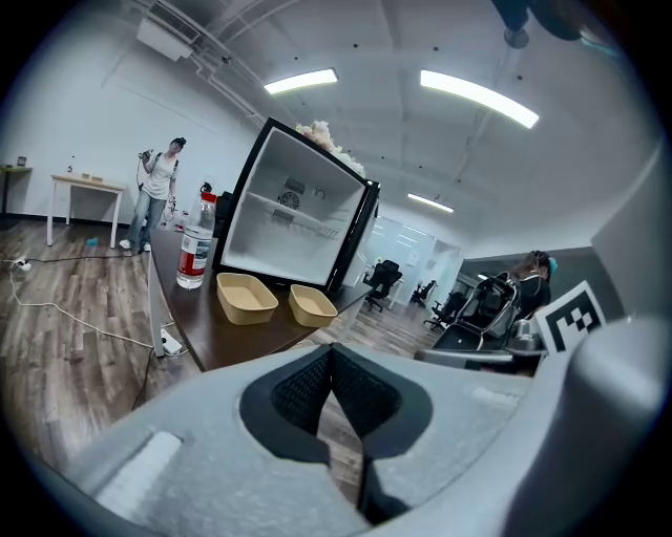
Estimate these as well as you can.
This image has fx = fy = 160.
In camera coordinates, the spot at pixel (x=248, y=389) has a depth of five centimetres.
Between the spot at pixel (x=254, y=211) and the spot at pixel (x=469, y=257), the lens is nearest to the spot at pixel (x=254, y=211).
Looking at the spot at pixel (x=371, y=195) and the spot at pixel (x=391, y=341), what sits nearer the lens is the spot at pixel (x=371, y=195).
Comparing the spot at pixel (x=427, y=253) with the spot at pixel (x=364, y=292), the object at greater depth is the spot at pixel (x=427, y=253).
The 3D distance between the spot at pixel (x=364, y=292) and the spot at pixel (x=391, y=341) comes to one hundred sixty-four centimetres.
